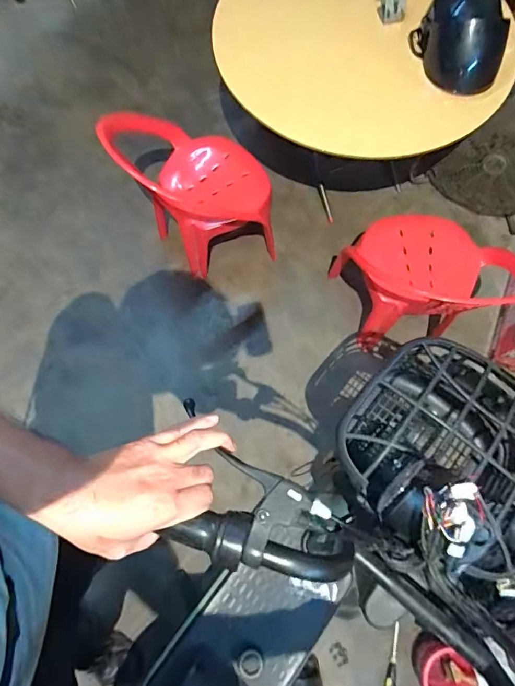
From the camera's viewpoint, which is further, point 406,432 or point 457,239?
point 457,239

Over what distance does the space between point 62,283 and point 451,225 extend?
138.6 centimetres

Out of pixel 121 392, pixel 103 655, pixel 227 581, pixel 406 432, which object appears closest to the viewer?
pixel 406 432

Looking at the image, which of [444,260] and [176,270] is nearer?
[444,260]

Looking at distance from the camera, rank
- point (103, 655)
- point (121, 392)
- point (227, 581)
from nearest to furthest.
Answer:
point (227, 581) < point (103, 655) < point (121, 392)

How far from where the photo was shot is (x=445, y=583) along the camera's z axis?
1.530 feet

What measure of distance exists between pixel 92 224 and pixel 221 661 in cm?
145.4

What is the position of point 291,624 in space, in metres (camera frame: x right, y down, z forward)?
(0.079, 0.662, 0.984)

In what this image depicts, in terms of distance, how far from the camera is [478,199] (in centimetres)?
159.7

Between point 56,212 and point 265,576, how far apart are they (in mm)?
1494

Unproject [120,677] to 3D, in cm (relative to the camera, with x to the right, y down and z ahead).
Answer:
(-38.2, 93.5, 116.9)

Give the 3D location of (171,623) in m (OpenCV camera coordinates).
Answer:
(-0.253, 0.820, 1.224)

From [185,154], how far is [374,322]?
809 millimetres

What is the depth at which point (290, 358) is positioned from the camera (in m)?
1.478

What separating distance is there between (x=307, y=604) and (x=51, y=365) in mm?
1122

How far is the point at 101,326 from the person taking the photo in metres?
1.501

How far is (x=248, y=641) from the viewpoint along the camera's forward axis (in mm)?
967

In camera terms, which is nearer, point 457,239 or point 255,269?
point 457,239

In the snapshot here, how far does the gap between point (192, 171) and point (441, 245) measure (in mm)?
826

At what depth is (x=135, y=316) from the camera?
1511 mm

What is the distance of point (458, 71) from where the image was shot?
4.056 ft

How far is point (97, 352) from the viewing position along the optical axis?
146.5 centimetres

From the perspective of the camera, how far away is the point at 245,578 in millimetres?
998
